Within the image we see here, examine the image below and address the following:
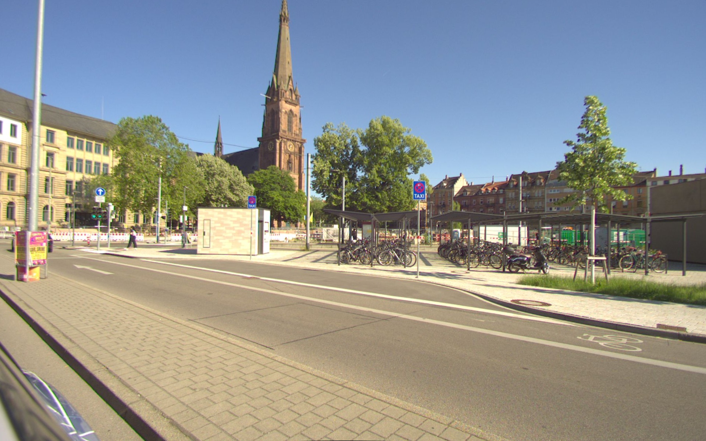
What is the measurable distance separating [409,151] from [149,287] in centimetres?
5734

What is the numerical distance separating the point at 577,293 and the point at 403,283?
4.64 m

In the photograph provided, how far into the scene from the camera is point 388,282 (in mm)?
11143

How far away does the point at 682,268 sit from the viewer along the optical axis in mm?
17833

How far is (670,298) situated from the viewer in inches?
350

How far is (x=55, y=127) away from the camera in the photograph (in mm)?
65422

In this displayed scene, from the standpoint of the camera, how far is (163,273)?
1305 cm

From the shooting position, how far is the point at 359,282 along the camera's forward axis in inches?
447

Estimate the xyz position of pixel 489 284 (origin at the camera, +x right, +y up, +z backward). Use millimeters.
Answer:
(4447, -1995, -11443)

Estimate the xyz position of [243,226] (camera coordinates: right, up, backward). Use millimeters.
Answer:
(-6241, -459, -22136)

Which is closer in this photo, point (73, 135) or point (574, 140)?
point (574, 140)

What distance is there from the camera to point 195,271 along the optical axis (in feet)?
46.5

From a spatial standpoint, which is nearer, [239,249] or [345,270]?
[345,270]

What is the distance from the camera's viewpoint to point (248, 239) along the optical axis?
869 inches

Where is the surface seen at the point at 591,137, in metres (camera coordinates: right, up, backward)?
(7.74, 2.51, -11.64)

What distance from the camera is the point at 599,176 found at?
10799mm

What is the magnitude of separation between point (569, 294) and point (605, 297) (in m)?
0.77

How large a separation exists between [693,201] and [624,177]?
15.1 meters

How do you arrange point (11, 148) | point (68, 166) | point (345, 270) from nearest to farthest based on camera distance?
point (345, 270), point (11, 148), point (68, 166)

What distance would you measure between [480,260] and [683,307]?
8.92 meters

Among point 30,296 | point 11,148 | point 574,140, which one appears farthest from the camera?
point 11,148

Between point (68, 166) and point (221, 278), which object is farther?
point (68, 166)

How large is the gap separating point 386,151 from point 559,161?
4565 cm
